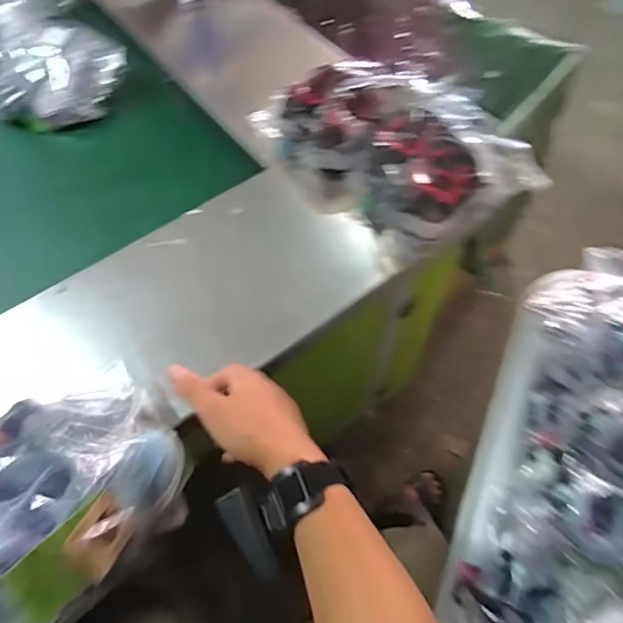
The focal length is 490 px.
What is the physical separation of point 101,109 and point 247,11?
1.373ft

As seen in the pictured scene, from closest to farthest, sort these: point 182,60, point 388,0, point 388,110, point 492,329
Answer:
point 388,110 → point 182,60 → point 388,0 → point 492,329

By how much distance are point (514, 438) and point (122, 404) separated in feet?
1.37

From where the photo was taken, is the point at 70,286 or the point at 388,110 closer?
the point at 70,286

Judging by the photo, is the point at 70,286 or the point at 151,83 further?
the point at 151,83

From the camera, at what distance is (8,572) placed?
31.2 cm

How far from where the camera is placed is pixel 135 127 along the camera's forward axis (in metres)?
0.77

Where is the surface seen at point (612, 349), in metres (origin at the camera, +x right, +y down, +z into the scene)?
(0.296, 0.037, 0.478)

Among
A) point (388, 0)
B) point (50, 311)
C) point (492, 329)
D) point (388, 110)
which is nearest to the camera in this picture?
point (50, 311)

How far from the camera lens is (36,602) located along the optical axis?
1.048ft

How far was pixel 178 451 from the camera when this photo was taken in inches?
16.60

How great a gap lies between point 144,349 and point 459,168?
0.42 meters

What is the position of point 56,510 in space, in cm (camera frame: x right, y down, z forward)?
(-17.7, 13.8, 33.6)

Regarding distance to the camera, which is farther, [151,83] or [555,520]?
[151,83]

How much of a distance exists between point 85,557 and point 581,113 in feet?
7.11

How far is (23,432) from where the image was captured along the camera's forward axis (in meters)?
0.38

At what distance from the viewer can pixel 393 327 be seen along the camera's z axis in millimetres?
815

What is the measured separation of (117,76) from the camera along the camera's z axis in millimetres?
775

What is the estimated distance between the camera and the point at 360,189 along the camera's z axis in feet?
2.12

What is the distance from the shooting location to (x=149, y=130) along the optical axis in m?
0.77

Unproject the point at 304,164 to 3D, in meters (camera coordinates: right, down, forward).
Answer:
(-0.010, -0.207, 0.680)

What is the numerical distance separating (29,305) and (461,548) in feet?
1.79
